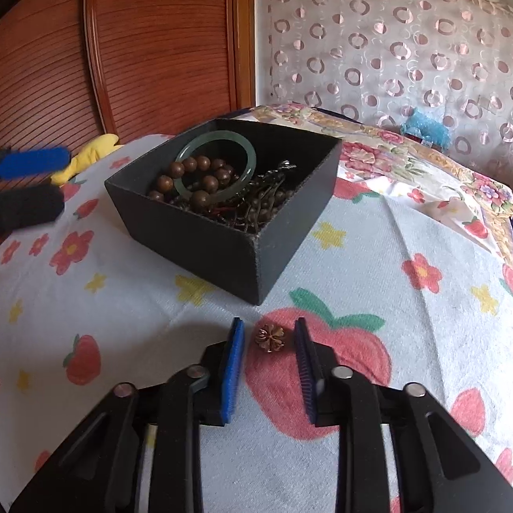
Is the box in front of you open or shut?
The box is open.
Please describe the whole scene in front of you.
A dark open box holding a green bangle, brown beads and other trinkets sits on a white cloth printed with strawberries, flowers and stars. A small gold flower-shaped piece lies between my gripper's jaws, and something yellow and something blue and black are at the left. Behind are a reddish-brown wooden panel and a pale curtain patterned with rings.
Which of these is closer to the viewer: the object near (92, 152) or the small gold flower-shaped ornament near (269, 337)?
small gold flower-shaped ornament
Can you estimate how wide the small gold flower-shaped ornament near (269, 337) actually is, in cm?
1.7
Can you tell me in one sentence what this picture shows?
Two black gripper jaws are on either side of a small gold flower-shaped ornament on a strawberry-print cloth, with a dark box of jewellery just beyond.
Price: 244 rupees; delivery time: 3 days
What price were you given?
244 rupees
